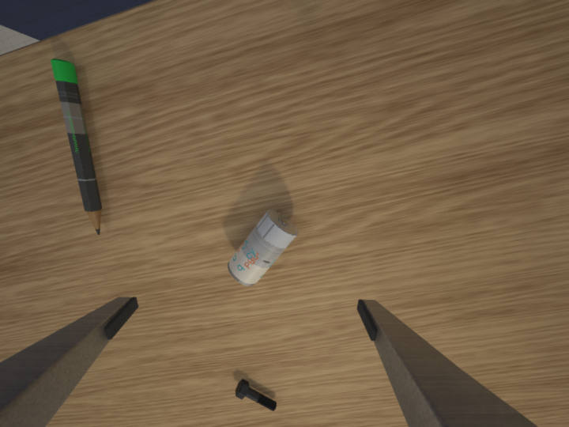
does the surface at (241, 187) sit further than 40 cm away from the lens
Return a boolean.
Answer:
false
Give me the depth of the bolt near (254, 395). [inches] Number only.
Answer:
8.2
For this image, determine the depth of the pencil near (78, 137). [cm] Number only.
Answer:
13.9
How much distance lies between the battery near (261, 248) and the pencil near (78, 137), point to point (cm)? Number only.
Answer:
13.8
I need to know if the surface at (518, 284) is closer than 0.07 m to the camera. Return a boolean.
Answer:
false
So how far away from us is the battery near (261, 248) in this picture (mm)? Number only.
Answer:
138
